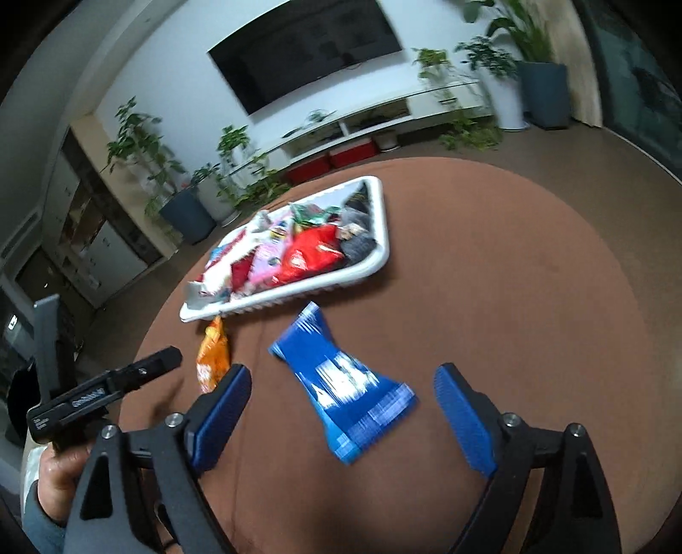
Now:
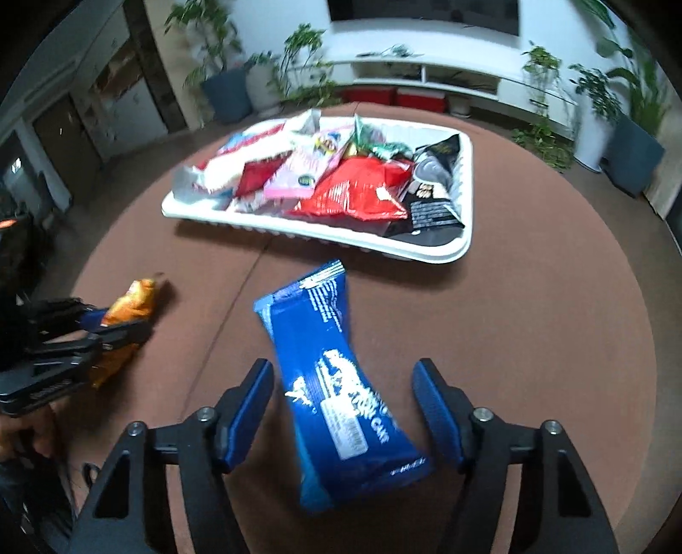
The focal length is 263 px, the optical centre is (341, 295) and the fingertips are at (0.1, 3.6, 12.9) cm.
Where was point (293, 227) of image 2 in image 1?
[277, 294]
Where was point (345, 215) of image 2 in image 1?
[306, 273]
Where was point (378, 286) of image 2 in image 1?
[342, 307]
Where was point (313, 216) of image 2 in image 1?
[287, 281]
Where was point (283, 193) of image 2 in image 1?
[263, 276]
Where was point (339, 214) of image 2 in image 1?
[302, 273]
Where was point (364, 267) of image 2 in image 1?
[330, 300]
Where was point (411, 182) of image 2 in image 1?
[339, 232]
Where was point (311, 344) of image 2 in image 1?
[314, 355]
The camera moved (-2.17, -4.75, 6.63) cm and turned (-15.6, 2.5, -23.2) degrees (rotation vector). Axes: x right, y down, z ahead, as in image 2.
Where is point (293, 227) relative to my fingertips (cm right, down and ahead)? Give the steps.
In image 1: (277, 294)
Lens distortion: small
Without the rotation = (277, 294) rotated by (15.6, -2.5, 23.2) degrees = (282, 192)
Shift in y = 192 - 227 = -35 px
Pixels from centre = 192 - 295 = -103 px
Depth = (focal length × move down - pixels from centre × move ahead) / shift = (263 × (-4.75) - (-103) × 6.63) / (-35) = (-1249.25 - (-682.89)) / (-35) = -566.36 / (-35) = 16.2 cm
Right of the camera ≈ -3.0 cm
Down from the camera ≈ -4.4 cm
From the fingertips = (right, down, depth) - fingertips = (-3.0, -4.4, 16.2) - (0.1, 3.6, 12.9) = (-3.1, -8.0, 3.3) cm
Between the fingers? no
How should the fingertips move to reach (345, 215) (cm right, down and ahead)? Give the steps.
In image 1: (306, 273)
Lens distortion: small
Without the rotation = (306, 273) rotated by (15.6, -2.5, 23.2) degrees = (319, 183)
Shift in y = 183 - 215 = -32 px
Pixels from centre = 183 - 295 = -112 px
Depth = (focal length × move down - pixels from centre × move ahead) / shift = (263 × (-4.75) - (-112) × 6.63) / (-32) = (-1249.25 - (-742.56)) / (-32) = -506.69 / (-32) = 15.8 cm
Right of the camera ≈ 0.3 cm
Down from the camera ≈ -5.0 cm
From the fingertips = (right, down, depth) - fingertips = (0.3, -5.0, 15.8) - (0.1, 3.6, 12.9) = (0.2, -8.6, 2.9) cm
Between the fingers? no
